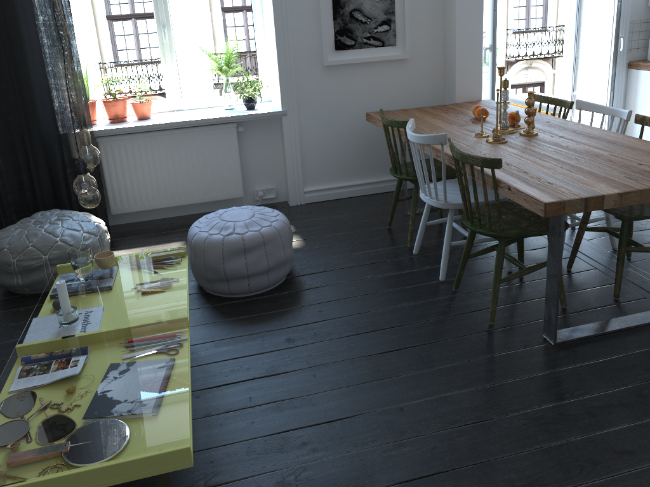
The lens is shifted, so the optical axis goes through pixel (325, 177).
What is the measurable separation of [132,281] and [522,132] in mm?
8955

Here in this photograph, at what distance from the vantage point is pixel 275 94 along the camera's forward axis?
444 centimetres

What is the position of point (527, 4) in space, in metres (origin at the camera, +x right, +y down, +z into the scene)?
(4.92, -4.18, 13.57)

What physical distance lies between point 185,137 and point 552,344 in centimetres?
284

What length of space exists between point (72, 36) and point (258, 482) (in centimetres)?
302

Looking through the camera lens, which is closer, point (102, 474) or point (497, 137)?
point (102, 474)

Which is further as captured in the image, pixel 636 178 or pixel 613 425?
pixel 636 178

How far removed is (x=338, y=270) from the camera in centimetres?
330

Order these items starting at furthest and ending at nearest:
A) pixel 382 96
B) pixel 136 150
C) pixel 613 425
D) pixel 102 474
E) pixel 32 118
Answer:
pixel 382 96, pixel 136 150, pixel 32 118, pixel 613 425, pixel 102 474

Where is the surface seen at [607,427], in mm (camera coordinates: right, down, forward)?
(997, 887, 1975)

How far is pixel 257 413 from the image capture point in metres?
2.16

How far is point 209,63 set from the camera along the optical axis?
4.50 metres

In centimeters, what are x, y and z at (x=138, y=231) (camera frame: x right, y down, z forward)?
(-138, 40, 412)

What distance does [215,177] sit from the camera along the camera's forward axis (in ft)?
14.0

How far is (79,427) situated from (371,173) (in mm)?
8132

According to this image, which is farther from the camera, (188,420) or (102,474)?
(188,420)

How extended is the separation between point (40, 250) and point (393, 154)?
2143 millimetres

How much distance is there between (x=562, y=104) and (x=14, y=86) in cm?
356

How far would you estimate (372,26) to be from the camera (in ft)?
13.9

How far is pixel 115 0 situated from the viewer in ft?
13.8

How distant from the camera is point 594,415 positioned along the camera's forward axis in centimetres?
203

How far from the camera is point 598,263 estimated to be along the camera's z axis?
317cm

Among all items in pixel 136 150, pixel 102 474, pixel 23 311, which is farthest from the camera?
pixel 136 150
